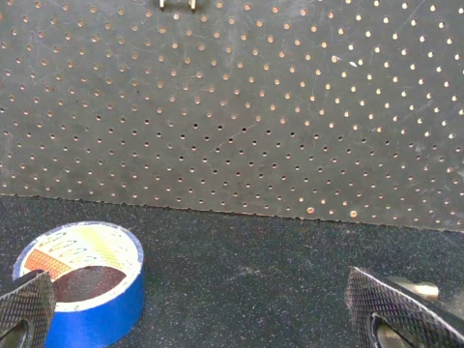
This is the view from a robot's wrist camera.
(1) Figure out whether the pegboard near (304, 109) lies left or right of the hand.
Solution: right
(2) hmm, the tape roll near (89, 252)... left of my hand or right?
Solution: left
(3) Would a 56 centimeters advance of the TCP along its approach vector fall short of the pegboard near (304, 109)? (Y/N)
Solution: N
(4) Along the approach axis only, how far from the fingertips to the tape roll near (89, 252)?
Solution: 12.8 centimeters
